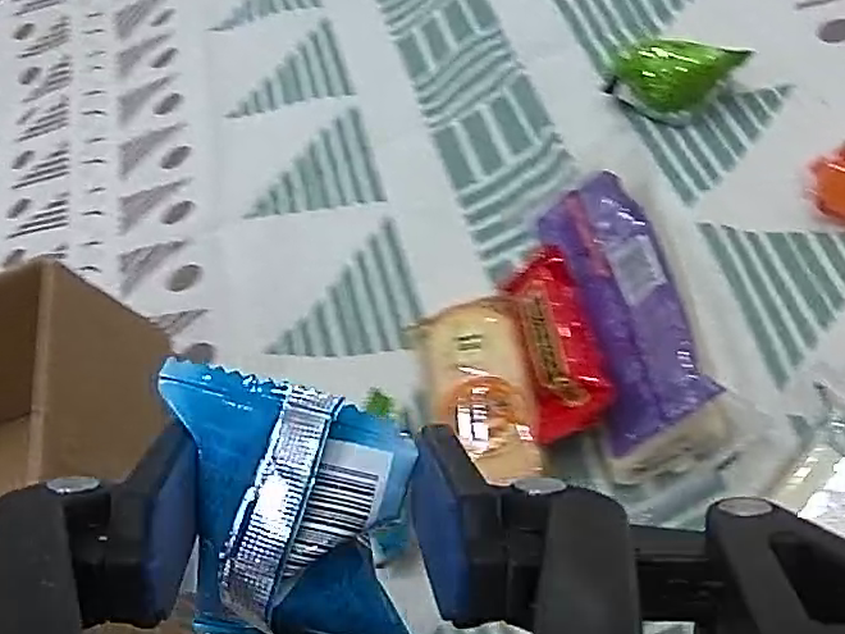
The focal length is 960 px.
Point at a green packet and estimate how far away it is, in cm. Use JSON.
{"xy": [676, 72], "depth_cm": 36.7}
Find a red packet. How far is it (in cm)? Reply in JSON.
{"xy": [561, 364], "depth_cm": 31.4}
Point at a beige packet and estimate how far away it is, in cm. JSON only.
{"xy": [478, 396], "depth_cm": 33.2}
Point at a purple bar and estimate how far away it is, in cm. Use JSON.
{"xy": [638, 325], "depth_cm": 31.3}
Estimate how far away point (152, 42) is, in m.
0.617
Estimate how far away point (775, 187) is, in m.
0.347
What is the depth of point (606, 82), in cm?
40.3
